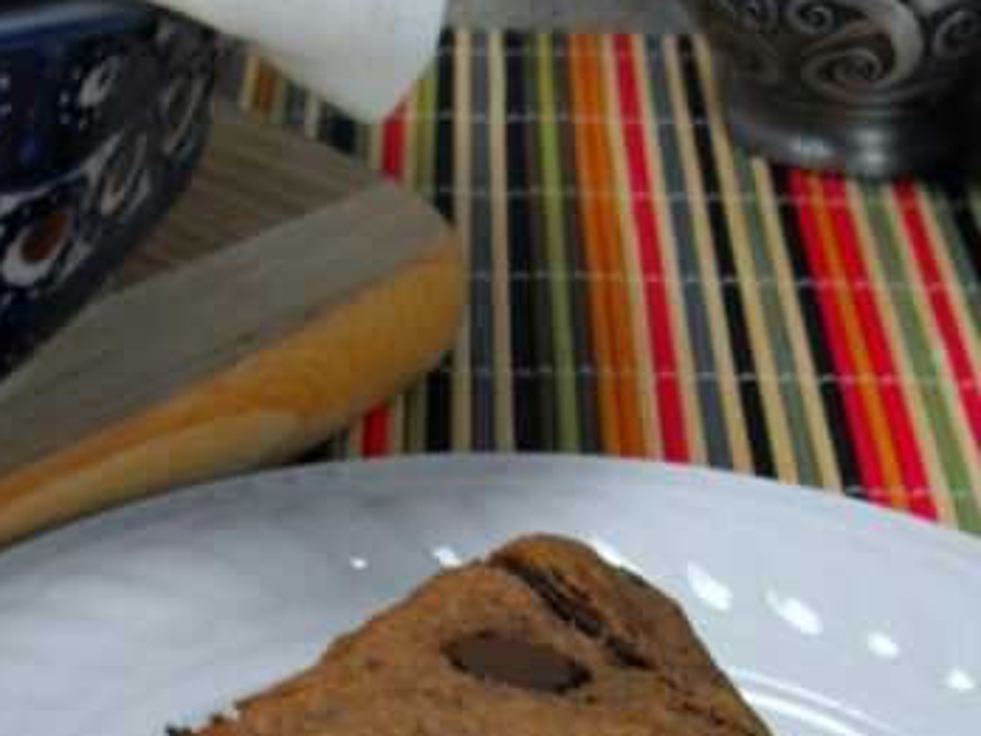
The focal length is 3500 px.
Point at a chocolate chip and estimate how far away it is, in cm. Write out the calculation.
Position in the image: (514, 664)
Opposite edges: (446, 649), (584, 678)
Size in the image = √((584 - 446)² + (678 - 649)²) = 141 px
Actual size ≈ 1.1 cm
Distance from the camera = focal length · actual size / size in the image = 3500 · 1.1 / 141 = 27.3 cm
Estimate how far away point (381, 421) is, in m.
0.348
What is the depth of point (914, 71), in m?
0.385
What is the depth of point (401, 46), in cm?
30.8
